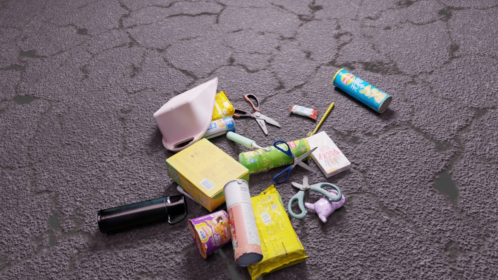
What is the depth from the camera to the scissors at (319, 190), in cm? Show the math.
Edge pixels: (290, 198), (341, 197)
True size across the line of sight: about 14.4 cm
Apparent size = sqrt((341 - 290)^2 + (198 - 197)^2) = 51 px
Focal length: about 360 px
Depth = focal length * true size / apparent size = 360 * 14.4 / 51 = 101.6 cm
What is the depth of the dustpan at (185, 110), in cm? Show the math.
Edge pixels: (153, 116), (217, 86)
True size across the line of sight: about 24.7 cm
Apparent size = sqrt((217 - 153)^2 + (116 - 86)^2) = 71 px
Depth = focal length * true size / apparent size = 360 * 24.7 / 71 = 125.2 cm
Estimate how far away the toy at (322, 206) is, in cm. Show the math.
Edge pixels: (319, 218), (343, 194)
True size across the line of sight: about 9.6 cm
Apparent size = sqrt((343 - 319)^2 + (218 - 194)^2) = 34 px
Depth = focal length * true size / apparent size = 360 * 9.6 / 34 = 101.6 cm
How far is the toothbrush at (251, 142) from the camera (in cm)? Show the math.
Edge pixels: (226, 133), (269, 151)
True size across the line of sight: about 14.9 cm
Apparent size = sqrt((269 - 226)^2 + (151 - 133)^2) = 47 px
Depth = focal length * true size / apparent size = 360 * 14.9 / 47 = 114.1 cm
